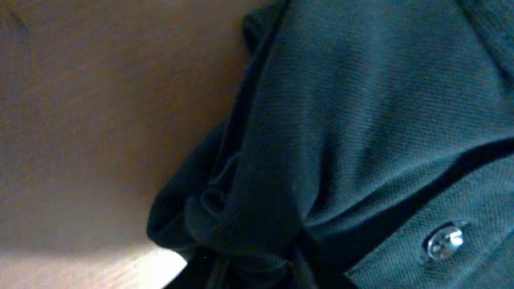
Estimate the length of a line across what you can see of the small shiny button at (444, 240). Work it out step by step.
Real size ≈ 1.9 cm
Edge pixels: (429, 256), (458, 227)
Size in the image = sqrt((458 - 429)^2 + (256 - 227)^2) = 41 px
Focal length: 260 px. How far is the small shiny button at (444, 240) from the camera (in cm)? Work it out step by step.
Distance = focal length * real size / size in the image = 260 * 1.9 / 41 = 12.0 cm
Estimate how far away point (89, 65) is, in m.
0.076
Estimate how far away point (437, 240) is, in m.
0.114
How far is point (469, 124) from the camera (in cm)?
9.9
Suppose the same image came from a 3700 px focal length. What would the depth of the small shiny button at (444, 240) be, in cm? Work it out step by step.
Distance = focal length * real size / size in the image = 3700 * 1.9 / 41 = 171.5 cm
